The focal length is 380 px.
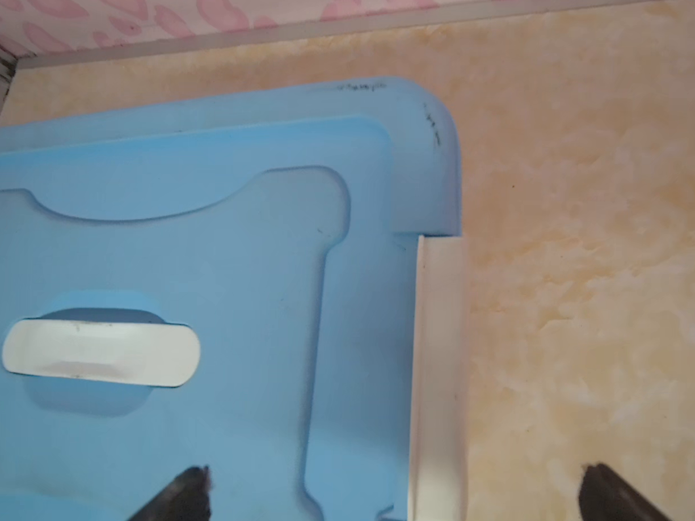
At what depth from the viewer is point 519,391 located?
0.889 ft

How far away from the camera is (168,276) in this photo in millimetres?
188

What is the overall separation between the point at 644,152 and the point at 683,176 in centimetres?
3.3

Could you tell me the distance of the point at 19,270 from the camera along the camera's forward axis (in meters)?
0.224

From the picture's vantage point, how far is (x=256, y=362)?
0.160 meters

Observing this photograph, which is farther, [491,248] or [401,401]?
[491,248]

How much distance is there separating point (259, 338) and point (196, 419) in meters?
0.040

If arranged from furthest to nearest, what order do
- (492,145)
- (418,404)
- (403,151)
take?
1. (492,145)
2. (403,151)
3. (418,404)

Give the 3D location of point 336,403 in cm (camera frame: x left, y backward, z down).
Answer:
(0.3, -14.3, 5.0)

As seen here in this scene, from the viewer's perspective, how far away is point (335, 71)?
414mm

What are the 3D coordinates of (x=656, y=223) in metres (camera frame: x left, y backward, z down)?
(-0.237, -0.266, -0.027)

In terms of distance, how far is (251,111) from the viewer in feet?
0.631

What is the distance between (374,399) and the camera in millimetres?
138

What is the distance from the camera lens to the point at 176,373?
0.562ft

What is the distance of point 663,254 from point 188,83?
0.519 meters

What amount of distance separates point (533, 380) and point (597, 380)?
4.4cm

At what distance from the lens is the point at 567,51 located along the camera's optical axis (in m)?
0.326

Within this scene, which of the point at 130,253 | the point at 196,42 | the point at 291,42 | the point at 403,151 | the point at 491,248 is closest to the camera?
the point at 403,151

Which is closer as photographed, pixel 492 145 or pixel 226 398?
pixel 226 398

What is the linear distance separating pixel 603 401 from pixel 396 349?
0.682ft

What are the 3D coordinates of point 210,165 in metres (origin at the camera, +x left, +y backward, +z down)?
(0.065, -0.197, -0.043)

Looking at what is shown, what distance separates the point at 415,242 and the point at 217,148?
114mm
